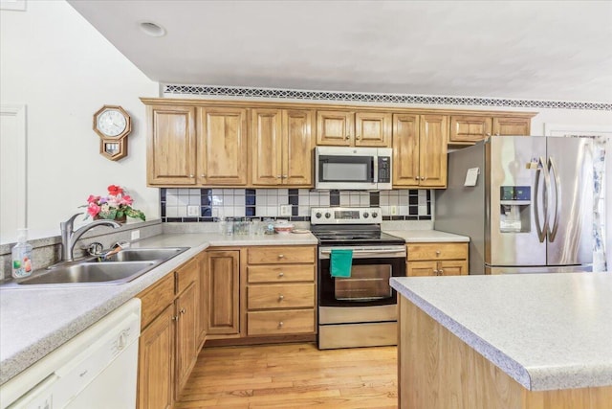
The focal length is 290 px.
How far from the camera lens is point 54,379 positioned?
0.67m

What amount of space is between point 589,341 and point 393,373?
1.70 meters

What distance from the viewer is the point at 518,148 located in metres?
2.42

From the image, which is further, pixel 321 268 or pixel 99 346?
pixel 321 268

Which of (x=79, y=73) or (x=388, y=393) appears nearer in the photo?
(x=388, y=393)

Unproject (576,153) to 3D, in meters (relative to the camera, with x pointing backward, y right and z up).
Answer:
(-2.44, 2.24, 0.42)

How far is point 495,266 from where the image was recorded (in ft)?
7.90

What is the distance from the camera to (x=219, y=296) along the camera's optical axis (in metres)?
2.34

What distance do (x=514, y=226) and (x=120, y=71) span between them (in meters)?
3.80

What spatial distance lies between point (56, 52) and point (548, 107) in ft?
16.6

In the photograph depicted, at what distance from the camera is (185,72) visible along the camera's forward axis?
102 inches

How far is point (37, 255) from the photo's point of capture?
1360 mm

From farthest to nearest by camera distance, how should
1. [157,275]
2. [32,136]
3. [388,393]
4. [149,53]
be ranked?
[32,136], [149,53], [388,393], [157,275]

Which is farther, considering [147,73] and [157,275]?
[147,73]

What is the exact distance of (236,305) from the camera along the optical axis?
7.72ft

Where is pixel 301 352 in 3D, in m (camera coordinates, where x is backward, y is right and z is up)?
(-2.35, -0.03, -1.18)

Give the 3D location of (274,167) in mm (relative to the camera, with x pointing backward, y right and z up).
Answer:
(-2678, -283, 339)

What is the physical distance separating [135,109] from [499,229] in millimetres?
3402

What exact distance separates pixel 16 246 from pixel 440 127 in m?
3.13

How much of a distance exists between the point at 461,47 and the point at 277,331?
2.61 metres

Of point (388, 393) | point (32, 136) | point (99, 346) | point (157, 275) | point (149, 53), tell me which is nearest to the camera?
point (99, 346)

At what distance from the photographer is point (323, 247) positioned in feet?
7.89

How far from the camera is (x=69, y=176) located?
2.72 meters
